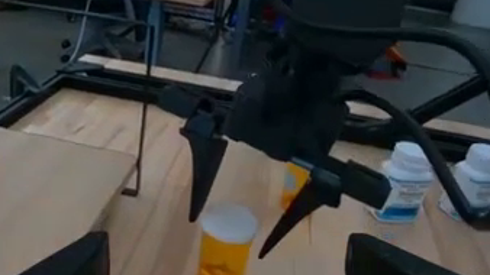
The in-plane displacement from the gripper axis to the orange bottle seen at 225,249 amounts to 0.5 in to the right and 4.8 in down.
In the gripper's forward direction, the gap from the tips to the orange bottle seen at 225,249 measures 8.9 in.
